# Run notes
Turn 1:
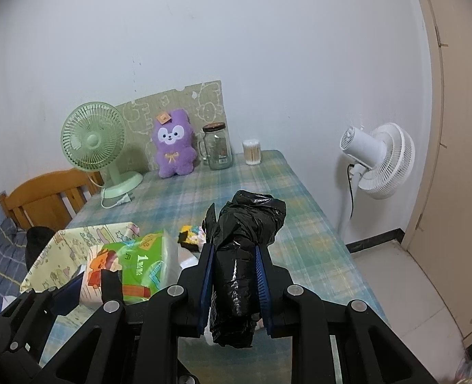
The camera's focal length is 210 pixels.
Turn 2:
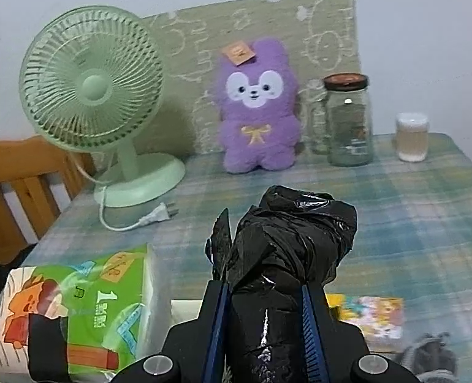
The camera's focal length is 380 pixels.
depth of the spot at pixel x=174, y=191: 640 mm
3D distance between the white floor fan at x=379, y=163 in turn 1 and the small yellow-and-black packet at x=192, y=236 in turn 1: 657 mm
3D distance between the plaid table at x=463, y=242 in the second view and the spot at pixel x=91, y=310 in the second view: 420 mm
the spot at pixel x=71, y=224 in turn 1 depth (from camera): 520 mm
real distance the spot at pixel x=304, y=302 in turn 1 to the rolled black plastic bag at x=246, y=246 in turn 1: 53 mm
